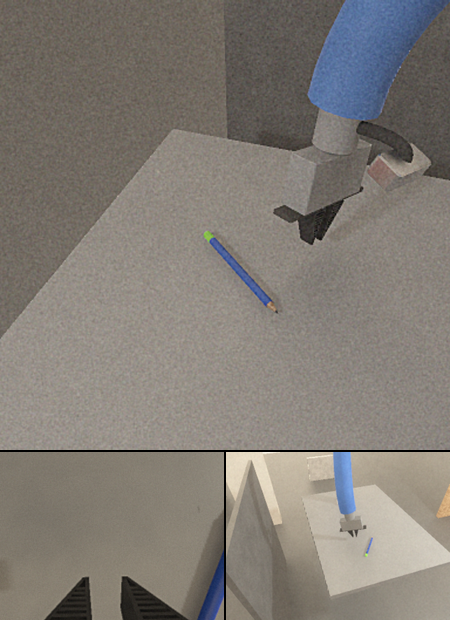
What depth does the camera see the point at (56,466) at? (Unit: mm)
123 millimetres

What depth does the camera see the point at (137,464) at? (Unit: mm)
137 millimetres

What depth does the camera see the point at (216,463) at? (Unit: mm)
152 millimetres

